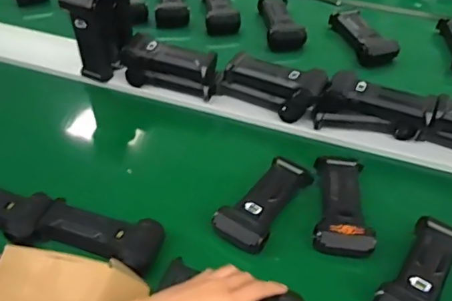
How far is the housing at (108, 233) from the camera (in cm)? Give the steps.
Endpoints: (46, 211), (159, 253)
True size ~ 15.4 cm
Apparent size = sqrt((159 - 46)**2 + (253 - 211)**2) = 121 px
Focal length ~ 450 px
Depth = focal length * true size / apparent size = 450 * 15.4 / 121 = 57.3 cm
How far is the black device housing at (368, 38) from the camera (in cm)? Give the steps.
Endpoints: (330, 15), (390, 62)
True size ~ 15.0 cm
Apparent size = sqrt((390 - 330)**2 + (62 - 15)**2) = 76 px
Depth = focal length * true size / apparent size = 450 * 15.0 / 76 = 88.8 cm
